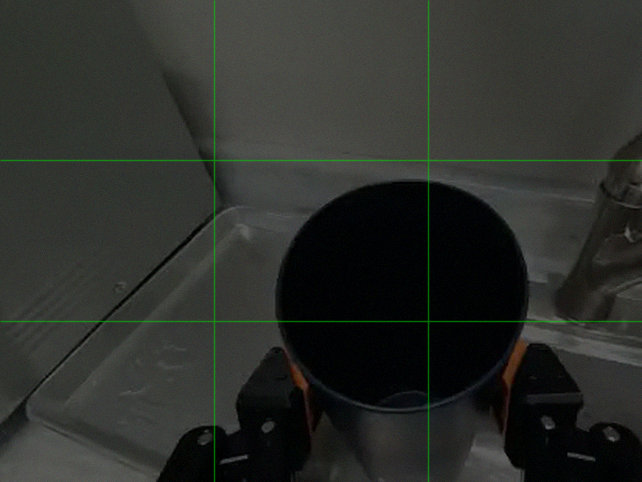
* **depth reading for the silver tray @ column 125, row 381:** 41 cm.
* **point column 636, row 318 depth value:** 32 cm.
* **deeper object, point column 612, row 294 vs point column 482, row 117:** Point column 482, row 117.
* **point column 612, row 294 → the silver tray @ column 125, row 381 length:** 48 cm.
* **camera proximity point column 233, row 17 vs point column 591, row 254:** Point column 591, row 254.
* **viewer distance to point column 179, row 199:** 50 cm.
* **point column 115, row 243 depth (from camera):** 44 cm.
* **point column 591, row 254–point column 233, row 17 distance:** 44 cm.
